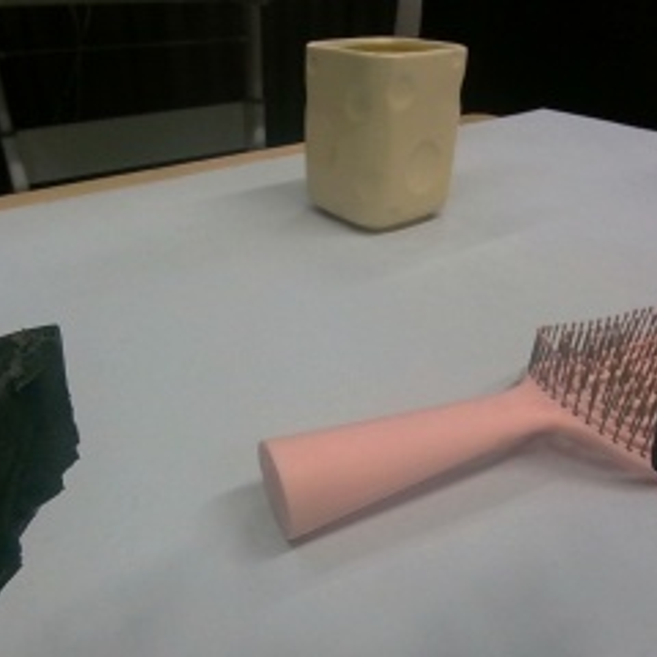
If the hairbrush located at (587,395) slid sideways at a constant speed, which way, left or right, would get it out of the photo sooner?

right

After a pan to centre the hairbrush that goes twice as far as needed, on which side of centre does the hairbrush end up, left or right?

left

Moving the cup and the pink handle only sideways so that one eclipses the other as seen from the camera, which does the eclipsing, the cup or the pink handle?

the pink handle

